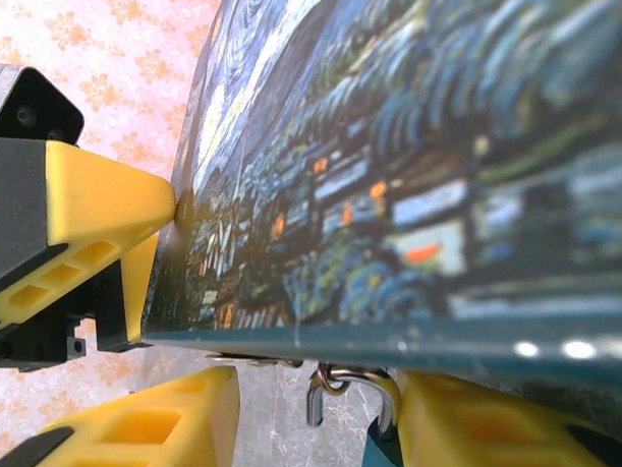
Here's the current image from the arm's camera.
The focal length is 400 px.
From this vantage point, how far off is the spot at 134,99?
63.8 centimetres
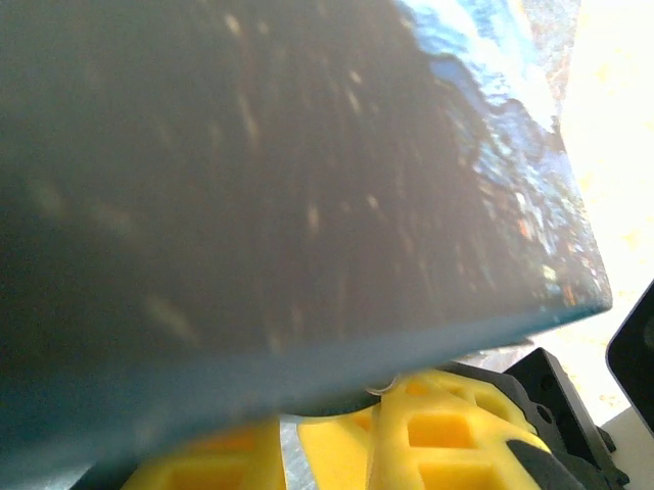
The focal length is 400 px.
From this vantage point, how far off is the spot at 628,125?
50.6 centimetres
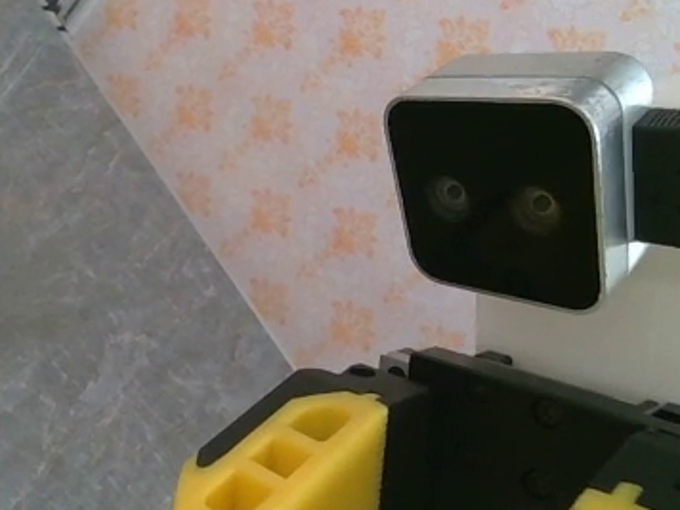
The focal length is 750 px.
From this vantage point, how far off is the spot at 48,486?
42.3 centimetres
